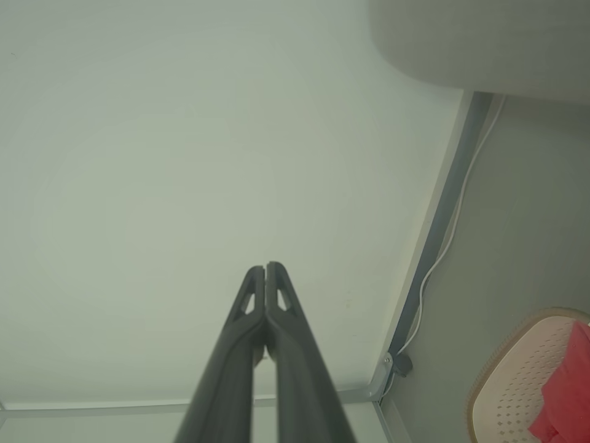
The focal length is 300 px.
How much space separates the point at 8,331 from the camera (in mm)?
691

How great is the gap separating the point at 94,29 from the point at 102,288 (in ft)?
1.797

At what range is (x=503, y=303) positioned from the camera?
2.056 feet

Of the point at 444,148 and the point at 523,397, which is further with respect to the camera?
the point at 444,148

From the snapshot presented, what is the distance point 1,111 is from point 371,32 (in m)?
0.632

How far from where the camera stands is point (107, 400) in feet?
2.829

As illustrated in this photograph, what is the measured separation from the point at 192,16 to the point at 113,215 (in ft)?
1.347

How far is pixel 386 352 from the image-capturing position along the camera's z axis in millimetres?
972

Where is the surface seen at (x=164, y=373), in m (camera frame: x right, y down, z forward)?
(-0.400, 0.465, 0.858)

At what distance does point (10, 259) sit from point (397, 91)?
0.915 m

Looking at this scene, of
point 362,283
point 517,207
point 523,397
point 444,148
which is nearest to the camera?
point 523,397

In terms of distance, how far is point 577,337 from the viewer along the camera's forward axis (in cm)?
38.7

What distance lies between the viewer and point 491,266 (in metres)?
0.661

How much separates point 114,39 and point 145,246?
405mm

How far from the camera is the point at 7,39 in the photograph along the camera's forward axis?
454 millimetres

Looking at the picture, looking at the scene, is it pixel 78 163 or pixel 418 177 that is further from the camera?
pixel 418 177

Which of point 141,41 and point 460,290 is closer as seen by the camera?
point 141,41

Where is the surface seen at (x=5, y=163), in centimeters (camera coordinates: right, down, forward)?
(-56.1, -11.5, 53.1)

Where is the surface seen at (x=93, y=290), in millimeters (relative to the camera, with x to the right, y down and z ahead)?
(-499, 170, 691)

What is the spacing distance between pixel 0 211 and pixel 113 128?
31.4 centimetres

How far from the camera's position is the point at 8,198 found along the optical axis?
1.832 feet

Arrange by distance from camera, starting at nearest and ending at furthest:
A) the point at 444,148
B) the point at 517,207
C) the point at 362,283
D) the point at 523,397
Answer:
1. the point at 523,397
2. the point at 517,207
3. the point at 444,148
4. the point at 362,283

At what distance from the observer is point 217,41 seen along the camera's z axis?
535 mm
